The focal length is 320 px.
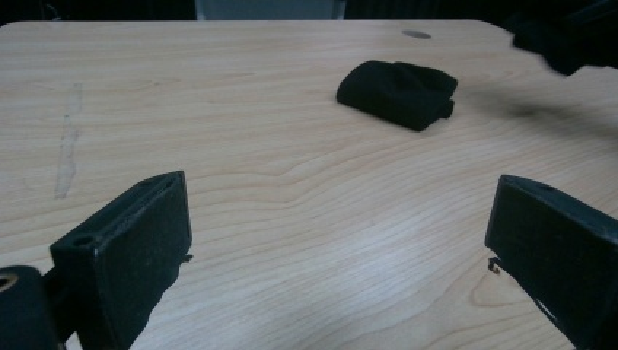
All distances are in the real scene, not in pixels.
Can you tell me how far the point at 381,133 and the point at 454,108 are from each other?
0.349 feet

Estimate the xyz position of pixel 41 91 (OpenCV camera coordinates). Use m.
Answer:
(-0.220, -0.069, 0.258)

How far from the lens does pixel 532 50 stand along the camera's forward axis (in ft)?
0.91

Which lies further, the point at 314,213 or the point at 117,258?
the point at 314,213

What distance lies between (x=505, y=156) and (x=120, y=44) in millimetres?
412

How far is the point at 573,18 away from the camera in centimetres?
25.7

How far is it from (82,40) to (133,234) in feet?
1.33

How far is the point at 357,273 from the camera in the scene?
0.15m

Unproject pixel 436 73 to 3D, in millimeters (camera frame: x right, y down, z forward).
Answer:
(117, -94, 290)

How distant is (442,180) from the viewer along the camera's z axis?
22.1 centimetres

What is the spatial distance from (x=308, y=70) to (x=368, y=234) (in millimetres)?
234

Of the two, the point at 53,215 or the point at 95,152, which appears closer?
the point at 53,215

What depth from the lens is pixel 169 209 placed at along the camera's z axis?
0.255ft

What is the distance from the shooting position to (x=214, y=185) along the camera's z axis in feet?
0.63

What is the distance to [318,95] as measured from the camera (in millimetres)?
304

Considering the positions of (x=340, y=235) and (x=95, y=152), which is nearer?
(x=340, y=235)

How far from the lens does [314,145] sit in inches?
9.37

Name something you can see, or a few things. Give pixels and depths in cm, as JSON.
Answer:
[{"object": "folded black cloth", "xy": [397, 92], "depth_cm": 26.7}]
